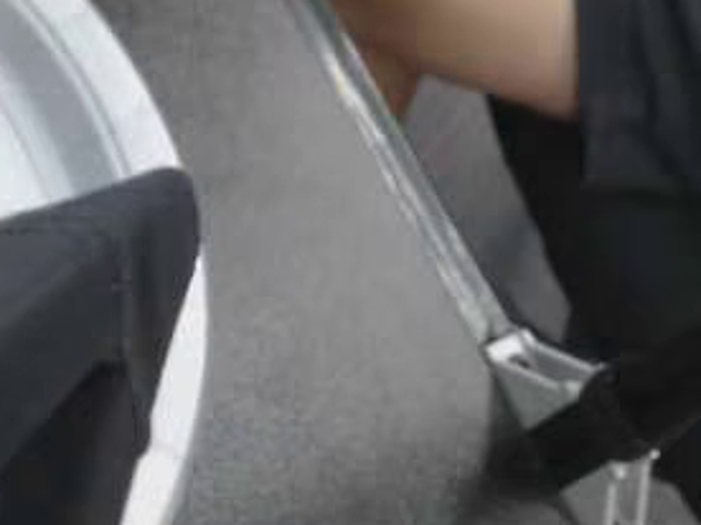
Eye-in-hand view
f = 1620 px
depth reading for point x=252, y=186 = 0.44 m
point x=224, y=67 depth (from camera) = 0.46 m
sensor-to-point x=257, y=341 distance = 0.43 m
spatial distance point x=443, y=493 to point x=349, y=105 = 0.12 m
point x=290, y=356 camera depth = 0.43 m
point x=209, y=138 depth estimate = 0.44 m
